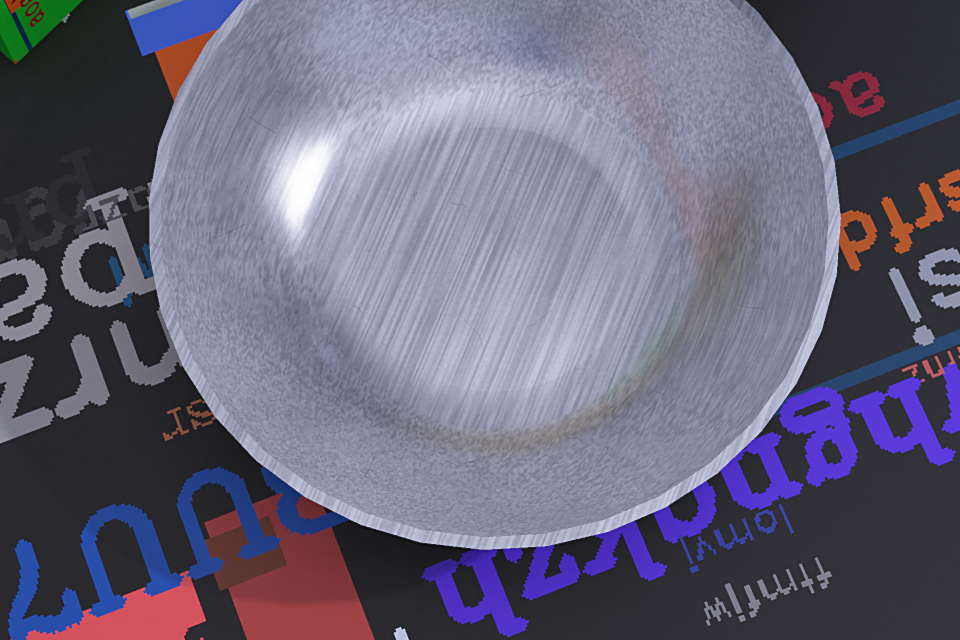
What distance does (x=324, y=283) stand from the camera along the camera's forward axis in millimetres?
579

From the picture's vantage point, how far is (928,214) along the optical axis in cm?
58.8

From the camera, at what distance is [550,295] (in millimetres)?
578

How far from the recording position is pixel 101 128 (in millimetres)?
597

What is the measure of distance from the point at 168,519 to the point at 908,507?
19.0 centimetres

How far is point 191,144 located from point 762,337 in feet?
0.499

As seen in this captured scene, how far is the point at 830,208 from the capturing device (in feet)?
1.789

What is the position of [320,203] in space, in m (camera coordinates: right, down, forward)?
(-0.042, -0.031, 0.584)

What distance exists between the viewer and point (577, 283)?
1.899 feet

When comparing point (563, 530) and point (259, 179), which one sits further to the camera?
point (259, 179)

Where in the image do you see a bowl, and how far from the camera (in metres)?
(494, 253), 0.581 metres

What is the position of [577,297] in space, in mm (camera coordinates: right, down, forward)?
(26, -6, 578)

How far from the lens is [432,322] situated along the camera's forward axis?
576 mm

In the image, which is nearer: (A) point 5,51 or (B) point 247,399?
(B) point 247,399

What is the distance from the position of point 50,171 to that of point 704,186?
17.6 centimetres

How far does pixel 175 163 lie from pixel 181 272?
2.8 centimetres

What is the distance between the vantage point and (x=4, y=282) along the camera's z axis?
58.4cm

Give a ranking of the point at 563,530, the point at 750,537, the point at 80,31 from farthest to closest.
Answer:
the point at 80,31 → the point at 750,537 → the point at 563,530
